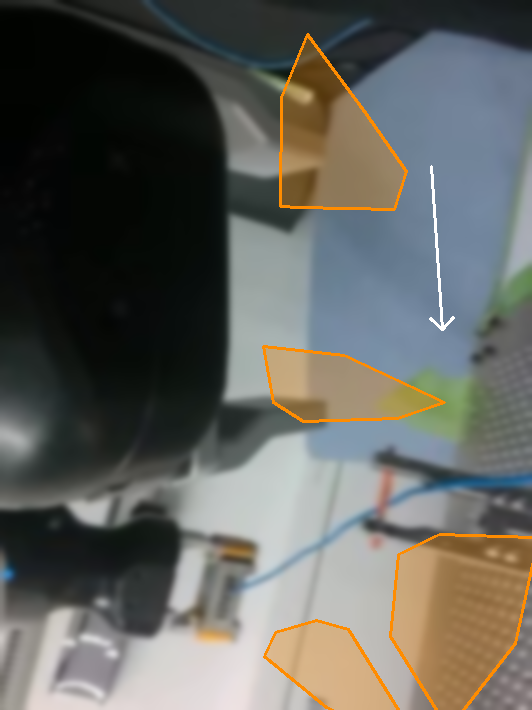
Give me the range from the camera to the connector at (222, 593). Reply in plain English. The camera is 447 millimetres from the connector at (222, 593).
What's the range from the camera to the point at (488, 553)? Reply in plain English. Its depth is about 250 millimetres.
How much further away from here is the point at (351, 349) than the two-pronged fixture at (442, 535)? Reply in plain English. Just about 795 millimetres.
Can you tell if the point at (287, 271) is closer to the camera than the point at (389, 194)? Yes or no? No.
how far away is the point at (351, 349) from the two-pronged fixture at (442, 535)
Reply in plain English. Around 802 millimetres, point to point.
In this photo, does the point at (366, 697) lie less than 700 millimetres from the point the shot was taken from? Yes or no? No.
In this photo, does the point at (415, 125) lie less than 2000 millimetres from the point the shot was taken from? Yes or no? Yes.
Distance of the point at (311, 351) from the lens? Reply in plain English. Looks like 1149 millimetres.
